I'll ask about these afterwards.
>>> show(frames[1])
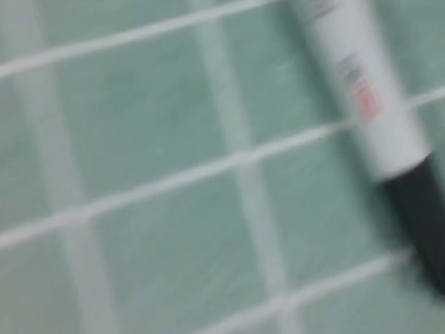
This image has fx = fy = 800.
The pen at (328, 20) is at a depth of twenty-one centimetres.
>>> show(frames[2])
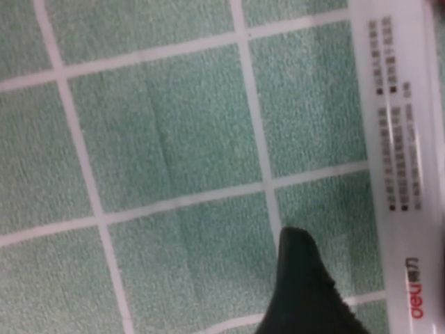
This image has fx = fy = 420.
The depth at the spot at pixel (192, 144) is eleven centimetres.
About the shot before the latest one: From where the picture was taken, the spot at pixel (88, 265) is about twenty centimetres away.
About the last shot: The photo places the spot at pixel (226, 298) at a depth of twelve centimetres.
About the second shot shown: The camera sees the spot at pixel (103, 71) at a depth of ten centimetres.
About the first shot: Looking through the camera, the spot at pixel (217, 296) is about twenty-one centimetres away.
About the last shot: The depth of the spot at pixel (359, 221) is eleven centimetres.
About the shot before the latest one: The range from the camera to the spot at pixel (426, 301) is twenty-two centimetres.
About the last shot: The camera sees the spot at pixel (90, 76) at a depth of ten centimetres.
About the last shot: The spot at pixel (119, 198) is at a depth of eleven centimetres.
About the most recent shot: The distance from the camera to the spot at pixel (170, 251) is eleven centimetres.
